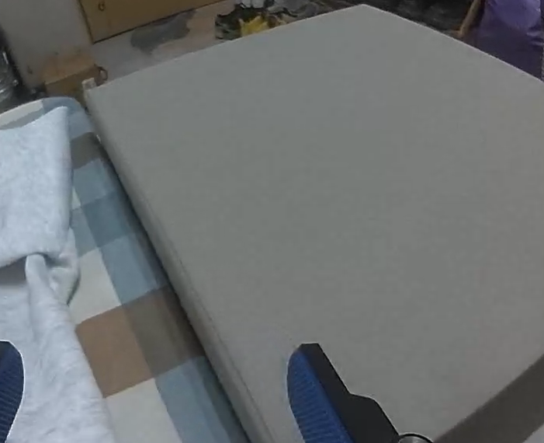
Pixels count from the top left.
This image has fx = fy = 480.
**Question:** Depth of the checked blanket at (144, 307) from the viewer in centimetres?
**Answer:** about 28.9 cm

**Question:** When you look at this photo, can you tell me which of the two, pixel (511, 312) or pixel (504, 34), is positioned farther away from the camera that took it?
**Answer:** pixel (504, 34)

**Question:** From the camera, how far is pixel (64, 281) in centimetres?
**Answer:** about 29.9 cm

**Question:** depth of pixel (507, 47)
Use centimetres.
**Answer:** about 98.4 cm

